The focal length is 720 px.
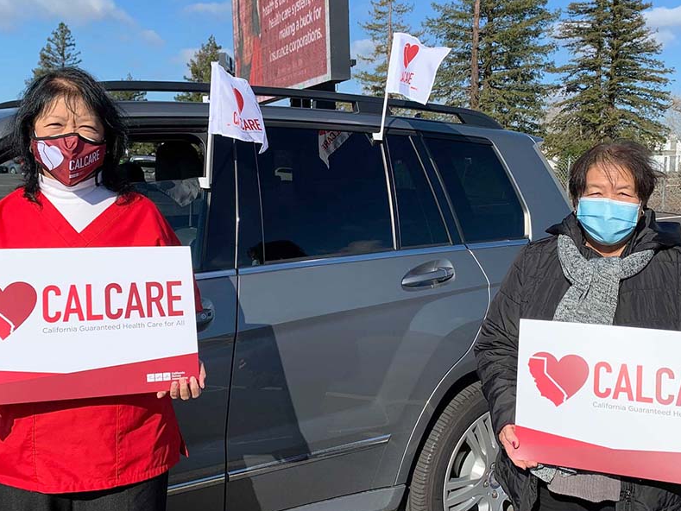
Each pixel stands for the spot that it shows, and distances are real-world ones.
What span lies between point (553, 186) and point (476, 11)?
3610 cm

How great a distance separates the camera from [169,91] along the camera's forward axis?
3.01 m

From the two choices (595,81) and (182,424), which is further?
(595,81)

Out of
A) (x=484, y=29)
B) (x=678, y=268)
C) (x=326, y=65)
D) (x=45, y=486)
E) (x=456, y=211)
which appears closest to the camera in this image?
(x=45, y=486)

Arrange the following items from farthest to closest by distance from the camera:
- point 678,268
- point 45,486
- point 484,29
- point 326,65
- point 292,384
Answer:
point 484,29 > point 326,65 > point 292,384 > point 678,268 > point 45,486

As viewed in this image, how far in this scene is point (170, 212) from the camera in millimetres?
2771

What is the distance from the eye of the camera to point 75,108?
1894 millimetres

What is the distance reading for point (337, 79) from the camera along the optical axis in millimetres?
6146

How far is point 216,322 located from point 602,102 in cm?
4128

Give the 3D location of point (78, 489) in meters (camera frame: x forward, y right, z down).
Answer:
(1.78, -0.66, 0.59)

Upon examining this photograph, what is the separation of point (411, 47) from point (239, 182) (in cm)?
160

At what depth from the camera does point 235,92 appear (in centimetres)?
265

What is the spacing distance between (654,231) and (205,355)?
145cm

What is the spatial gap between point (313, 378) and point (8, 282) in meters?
1.28

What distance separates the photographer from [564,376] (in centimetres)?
198

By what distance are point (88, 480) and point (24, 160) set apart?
2.85ft

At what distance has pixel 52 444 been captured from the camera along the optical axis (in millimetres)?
1767

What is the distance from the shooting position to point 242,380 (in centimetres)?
253

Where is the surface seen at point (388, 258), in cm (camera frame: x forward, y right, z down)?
(306, 20, 1)

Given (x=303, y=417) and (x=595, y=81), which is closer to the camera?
(x=303, y=417)

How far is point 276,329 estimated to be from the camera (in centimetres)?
262

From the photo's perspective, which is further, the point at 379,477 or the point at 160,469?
the point at 379,477

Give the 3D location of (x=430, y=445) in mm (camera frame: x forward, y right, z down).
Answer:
(3157, 388, 827)
